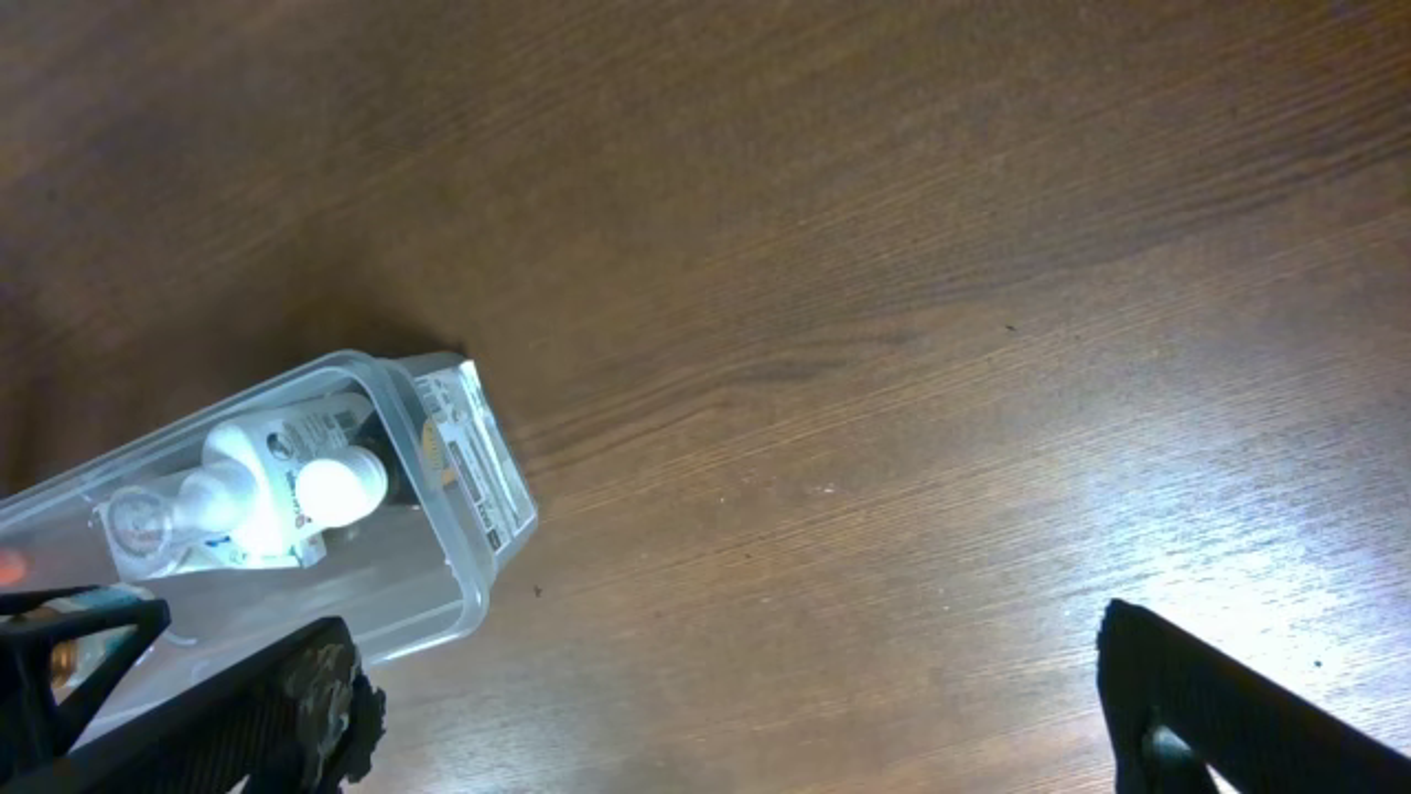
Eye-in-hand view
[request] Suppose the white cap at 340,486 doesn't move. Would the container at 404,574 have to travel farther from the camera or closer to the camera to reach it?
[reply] closer
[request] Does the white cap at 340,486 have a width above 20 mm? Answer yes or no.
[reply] Yes
